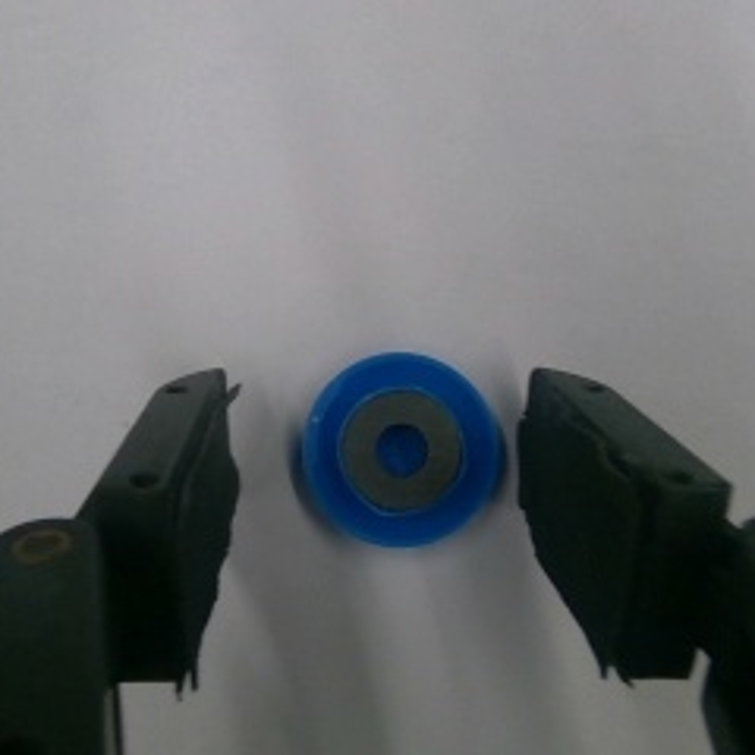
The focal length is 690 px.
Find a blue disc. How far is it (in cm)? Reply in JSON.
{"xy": [404, 438], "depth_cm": 10.5}
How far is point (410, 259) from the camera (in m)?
0.11
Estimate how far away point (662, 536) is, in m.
0.06
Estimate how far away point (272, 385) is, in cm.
11.2
